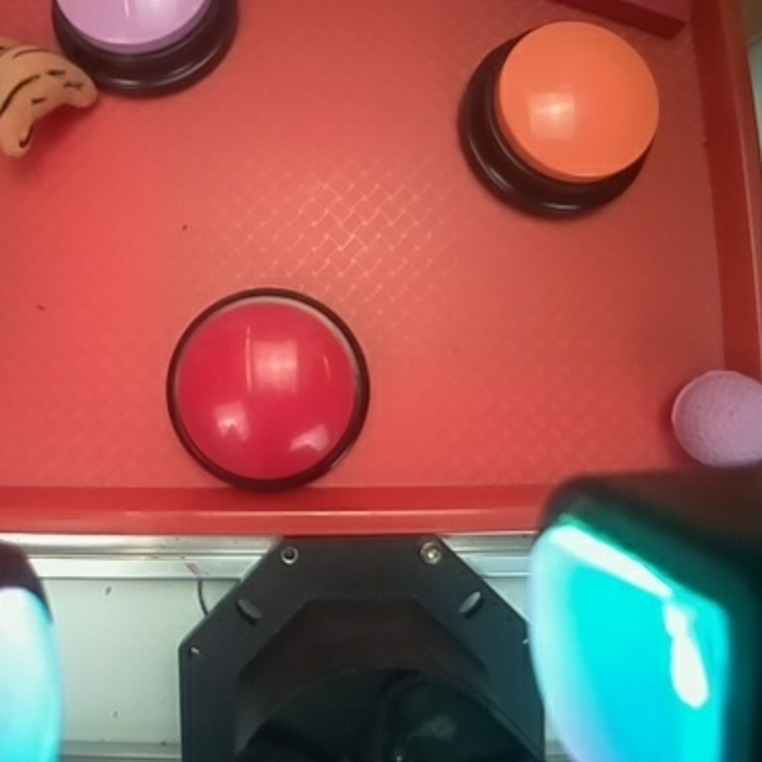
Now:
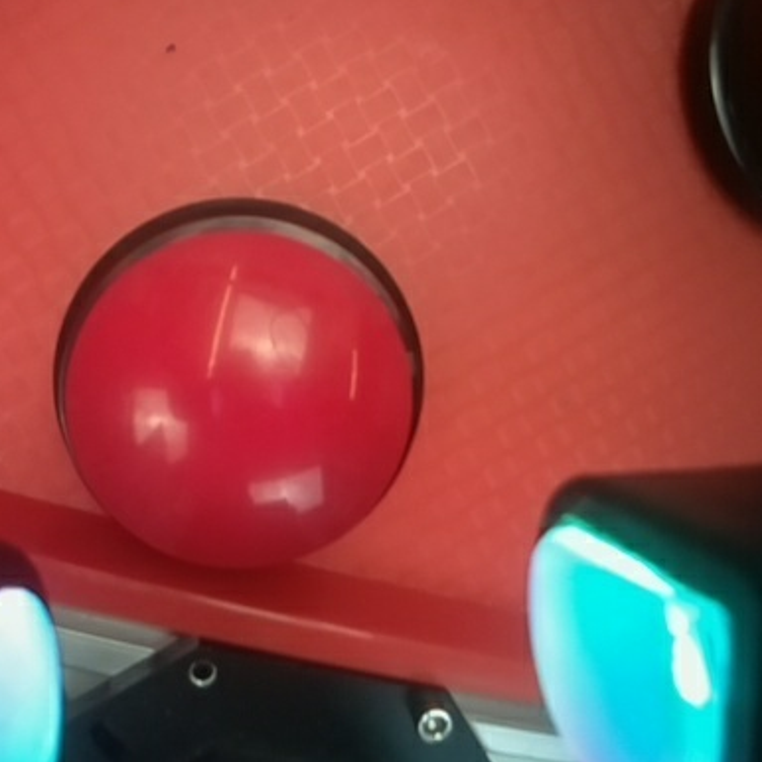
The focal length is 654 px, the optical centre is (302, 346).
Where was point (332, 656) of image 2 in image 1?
[361, 529]
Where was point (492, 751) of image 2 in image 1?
[484, 575]
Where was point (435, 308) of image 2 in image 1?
[364, 321]
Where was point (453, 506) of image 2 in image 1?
[410, 430]
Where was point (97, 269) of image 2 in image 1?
[178, 348]
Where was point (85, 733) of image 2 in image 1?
[233, 609]
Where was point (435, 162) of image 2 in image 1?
[340, 243]
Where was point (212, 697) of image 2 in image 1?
[299, 569]
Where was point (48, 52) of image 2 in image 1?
[123, 248]
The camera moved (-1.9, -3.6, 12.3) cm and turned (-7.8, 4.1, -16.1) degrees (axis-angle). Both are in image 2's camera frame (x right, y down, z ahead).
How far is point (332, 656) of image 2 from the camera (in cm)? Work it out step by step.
Match in image 1: (361, 529)
Lens distortion: small
Without the rotation = (361, 529) rotated by (7.8, -4.1, 16.1) degrees = (274, 439)
Parallax in y = 439 - 656 = -217 px
Pixels from centre = 439 - 346 = 93 px
Depth = (focal length * move down - pixels from centre * move ahead) / parallax = (654 * (-3.6) - 93 * 12.3) / (-217) = (-2354.4 - 1143.9) / (-217) = -3498.3 / (-217) = 16.1 cm
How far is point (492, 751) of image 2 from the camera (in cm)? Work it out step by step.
Match in image 1: (484, 575)
Lens distortion: too large to triangulate
Depth ≈ 17.3 cm
